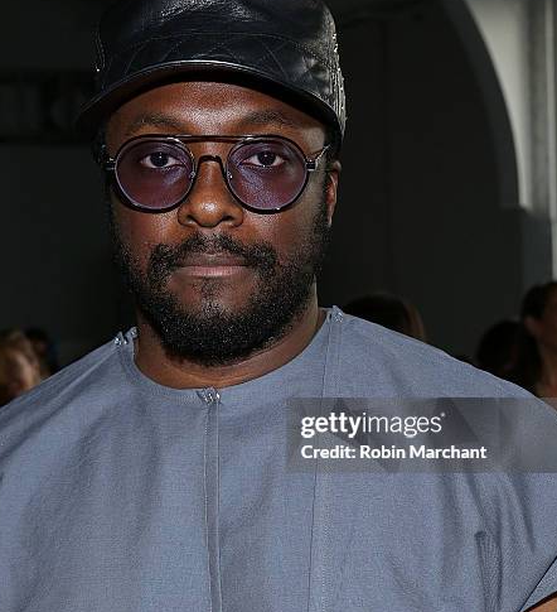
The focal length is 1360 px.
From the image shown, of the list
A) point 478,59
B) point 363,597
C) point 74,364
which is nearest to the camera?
point 363,597

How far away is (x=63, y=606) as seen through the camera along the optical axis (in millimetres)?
1191

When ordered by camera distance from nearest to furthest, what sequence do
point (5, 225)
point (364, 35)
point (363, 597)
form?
point (363, 597), point (364, 35), point (5, 225)

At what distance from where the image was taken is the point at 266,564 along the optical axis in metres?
1.18

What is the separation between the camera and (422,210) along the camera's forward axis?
28.3 feet

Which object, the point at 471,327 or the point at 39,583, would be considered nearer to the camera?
the point at 39,583

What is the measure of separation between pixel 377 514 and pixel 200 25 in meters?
0.46

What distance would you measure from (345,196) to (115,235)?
820 cm

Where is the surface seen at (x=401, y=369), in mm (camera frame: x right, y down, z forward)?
(117, 60, 1290)

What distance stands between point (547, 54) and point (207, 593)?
611cm

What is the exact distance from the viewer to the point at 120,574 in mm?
1194

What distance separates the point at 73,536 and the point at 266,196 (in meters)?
0.35

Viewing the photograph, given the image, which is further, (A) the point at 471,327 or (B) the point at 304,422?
(A) the point at 471,327

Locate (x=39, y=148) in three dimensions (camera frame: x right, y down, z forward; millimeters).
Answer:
(-2062, -1360, 11664)

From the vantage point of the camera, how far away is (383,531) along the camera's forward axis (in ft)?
3.85

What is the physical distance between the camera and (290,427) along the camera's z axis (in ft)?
4.09

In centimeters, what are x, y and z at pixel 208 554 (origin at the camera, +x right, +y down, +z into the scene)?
(-6, 22, 119)

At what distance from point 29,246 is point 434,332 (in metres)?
4.48

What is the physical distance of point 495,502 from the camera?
1.18 metres

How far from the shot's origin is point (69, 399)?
132 centimetres

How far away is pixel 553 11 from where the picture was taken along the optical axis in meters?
7.05

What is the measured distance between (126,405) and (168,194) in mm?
214

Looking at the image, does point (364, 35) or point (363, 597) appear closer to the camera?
point (363, 597)
